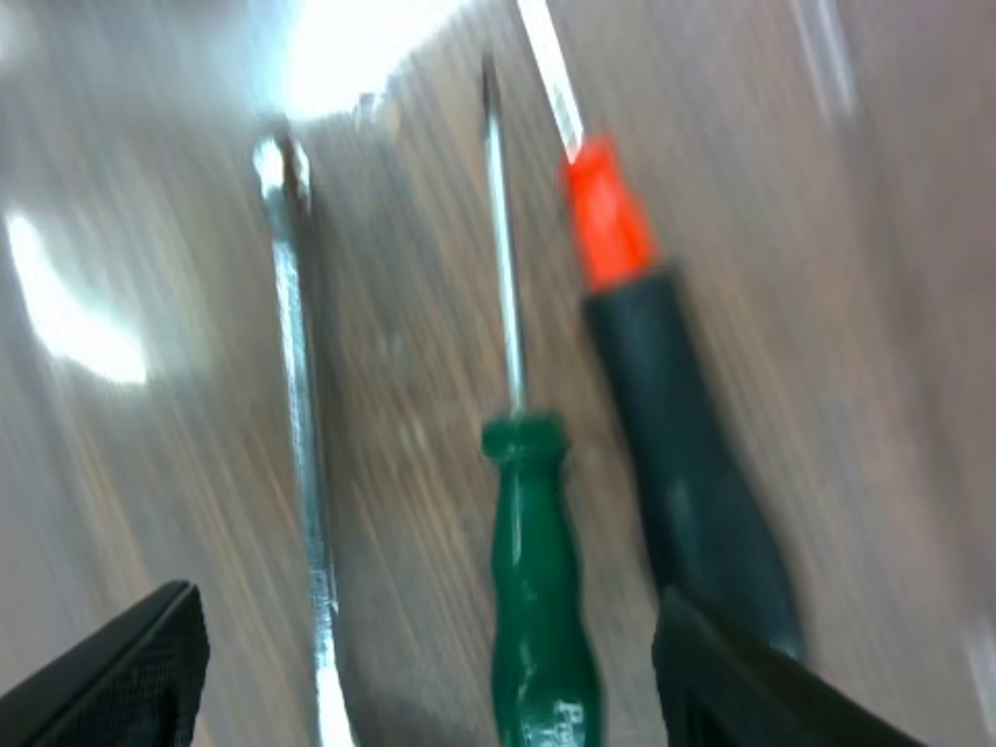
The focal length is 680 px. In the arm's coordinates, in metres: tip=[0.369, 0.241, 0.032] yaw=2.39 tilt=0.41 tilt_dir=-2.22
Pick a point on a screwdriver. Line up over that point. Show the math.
Screwdriver: pixel (546, 677)
Going straight down, the gripper lands at: (440, 541)
Gap right in the picture ~ 0.019 m
Gap up in the picture ~ -0.015 m
Picture right, in the arm's axes = (cos(yaw), sin(yaw)) = (cos(2.39), sin(2.39)) = (-0.731, 0.683)
Picture up, in the arm's axes = (-sin(yaw), cos(yaw)) = (-0.683, -0.731)
Move = gap right * picture right + gap up * picture up = 0.019 * (-0.731, 0.683) + (-0.015) * (-0.683, -0.731) = (-0.004, 0.024) m
New position = tip + move = (0.369, 0.241) + (-0.004, 0.024) = (0.365, 0.265) m
Length of the move = sqrt((-0.004)**2 + 0.024**2) = 0.024 m
Already lined up (within 0.02 m)? 0.024 >= 0.02, so no
